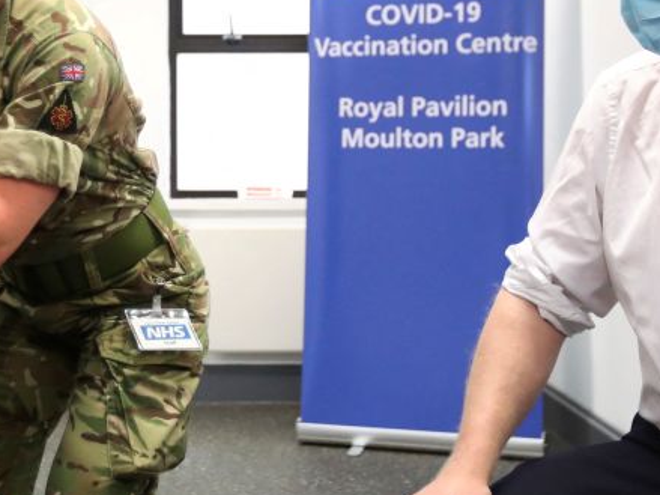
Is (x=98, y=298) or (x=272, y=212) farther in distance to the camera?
(x=272, y=212)

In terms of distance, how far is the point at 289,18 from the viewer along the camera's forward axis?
5.06 metres

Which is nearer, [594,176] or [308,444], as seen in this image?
[594,176]

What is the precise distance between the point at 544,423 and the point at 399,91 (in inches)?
48.7

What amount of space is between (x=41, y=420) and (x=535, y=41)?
248 centimetres

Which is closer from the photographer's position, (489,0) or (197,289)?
(197,289)

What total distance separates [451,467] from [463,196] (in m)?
2.60

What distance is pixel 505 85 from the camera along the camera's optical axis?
154 inches

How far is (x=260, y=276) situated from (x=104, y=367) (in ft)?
9.84

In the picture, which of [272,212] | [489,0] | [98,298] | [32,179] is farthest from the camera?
[272,212]

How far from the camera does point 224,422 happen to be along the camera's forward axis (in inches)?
175

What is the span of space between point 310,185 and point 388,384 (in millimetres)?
683

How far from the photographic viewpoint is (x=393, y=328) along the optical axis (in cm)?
398

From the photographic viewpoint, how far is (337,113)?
4.02 metres

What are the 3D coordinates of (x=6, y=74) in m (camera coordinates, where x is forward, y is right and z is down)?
(1.64, -0.44, -0.23)

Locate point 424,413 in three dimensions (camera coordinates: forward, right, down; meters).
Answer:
(3.96, 0.29, 0.52)

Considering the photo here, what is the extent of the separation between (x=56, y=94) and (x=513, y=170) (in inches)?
99.2

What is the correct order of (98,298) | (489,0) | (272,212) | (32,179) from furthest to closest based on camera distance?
(272,212) → (489,0) → (98,298) → (32,179)

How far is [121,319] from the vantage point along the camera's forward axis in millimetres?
1772

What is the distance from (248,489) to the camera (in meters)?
3.48

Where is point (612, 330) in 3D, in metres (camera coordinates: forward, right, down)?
(3.65, 0.80, 0.23)

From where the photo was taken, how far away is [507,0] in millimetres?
3891

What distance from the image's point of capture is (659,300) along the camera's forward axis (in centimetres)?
141
